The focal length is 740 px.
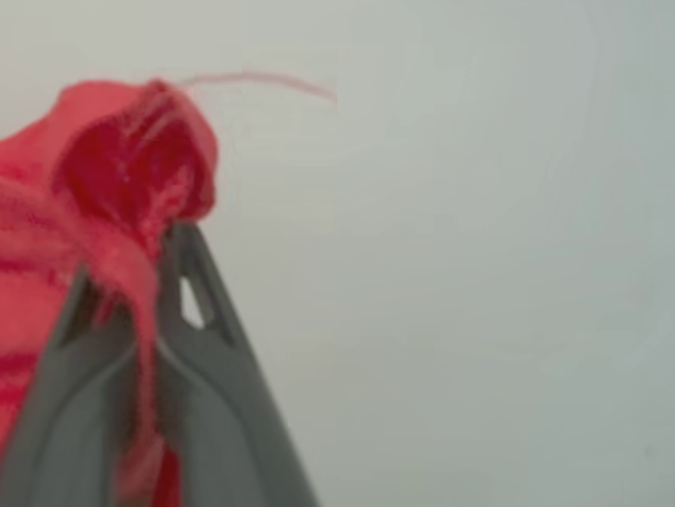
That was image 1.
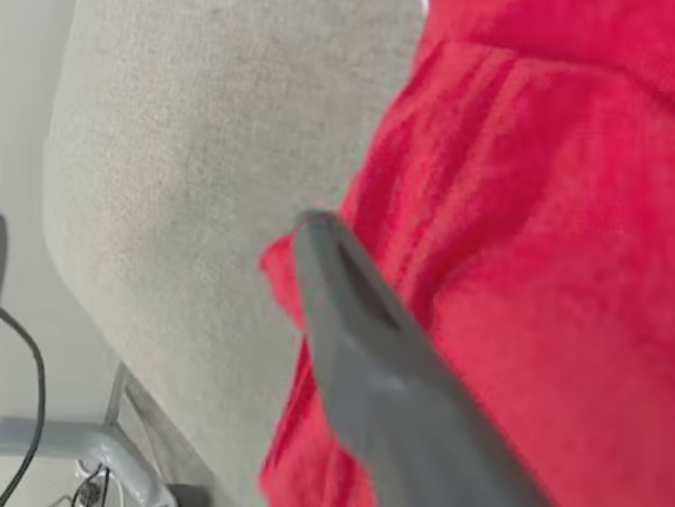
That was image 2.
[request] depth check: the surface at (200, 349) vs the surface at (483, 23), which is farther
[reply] the surface at (200, 349)
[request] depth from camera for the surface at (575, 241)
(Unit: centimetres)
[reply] 16.4 centimeters
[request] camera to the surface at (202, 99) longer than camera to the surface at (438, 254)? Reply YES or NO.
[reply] YES
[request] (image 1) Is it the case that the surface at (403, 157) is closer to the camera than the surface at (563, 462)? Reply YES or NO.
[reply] YES
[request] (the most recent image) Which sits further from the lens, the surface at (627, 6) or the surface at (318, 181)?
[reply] the surface at (318, 181)
